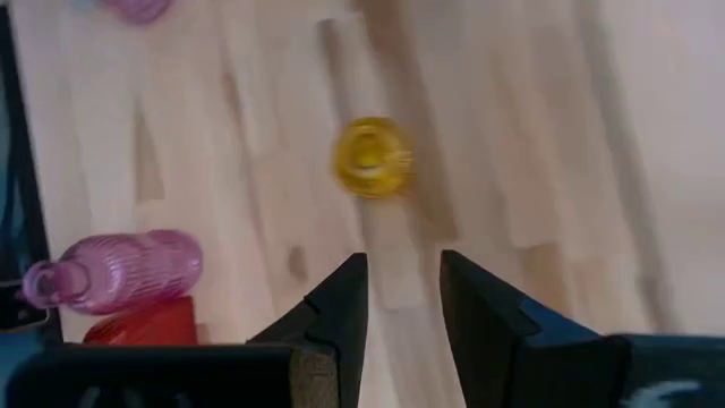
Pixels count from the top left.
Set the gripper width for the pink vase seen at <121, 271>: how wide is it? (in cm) 5.8 centimeters
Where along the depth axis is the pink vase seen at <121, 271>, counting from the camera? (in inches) 10.4 inches
